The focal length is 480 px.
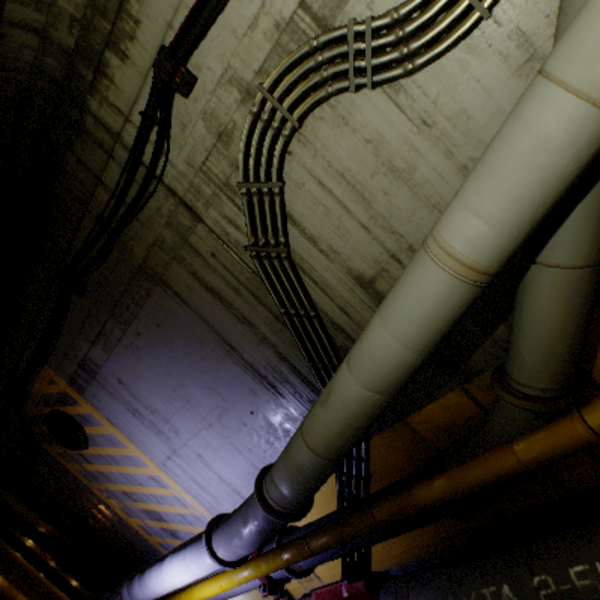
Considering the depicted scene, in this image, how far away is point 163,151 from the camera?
15.5 feet

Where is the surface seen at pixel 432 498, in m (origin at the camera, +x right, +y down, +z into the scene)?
(1.10, 1.66, 3.90)

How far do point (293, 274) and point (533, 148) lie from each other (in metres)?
2.53

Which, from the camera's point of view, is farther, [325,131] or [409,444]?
[409,444]

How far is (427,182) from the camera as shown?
3954mm

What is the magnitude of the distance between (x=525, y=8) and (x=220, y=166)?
2.59 metres

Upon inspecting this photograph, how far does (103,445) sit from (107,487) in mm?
1107

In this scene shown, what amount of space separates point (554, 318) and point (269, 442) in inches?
149

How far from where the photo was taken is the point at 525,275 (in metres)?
3.35

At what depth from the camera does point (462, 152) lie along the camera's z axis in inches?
149

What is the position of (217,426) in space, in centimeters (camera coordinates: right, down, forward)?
(-110, 169, 620)

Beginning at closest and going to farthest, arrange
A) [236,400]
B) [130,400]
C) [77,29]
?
[77,29], [236,400], [130,400]

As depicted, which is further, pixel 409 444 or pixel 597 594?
pixel 409 444

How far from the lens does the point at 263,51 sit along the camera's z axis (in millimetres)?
4008

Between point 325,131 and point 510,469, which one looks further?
point 325,131

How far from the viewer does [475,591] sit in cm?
412

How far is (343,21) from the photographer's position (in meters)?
3.71

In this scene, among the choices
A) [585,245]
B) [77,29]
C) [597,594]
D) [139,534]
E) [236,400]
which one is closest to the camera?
[585,245]

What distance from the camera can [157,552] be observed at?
331 inches

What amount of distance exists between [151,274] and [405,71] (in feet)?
11.0

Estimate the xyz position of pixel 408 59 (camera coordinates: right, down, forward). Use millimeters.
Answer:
(756, -1679, 3621)

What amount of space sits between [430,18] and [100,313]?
15.8 ft

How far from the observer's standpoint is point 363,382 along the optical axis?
350cm
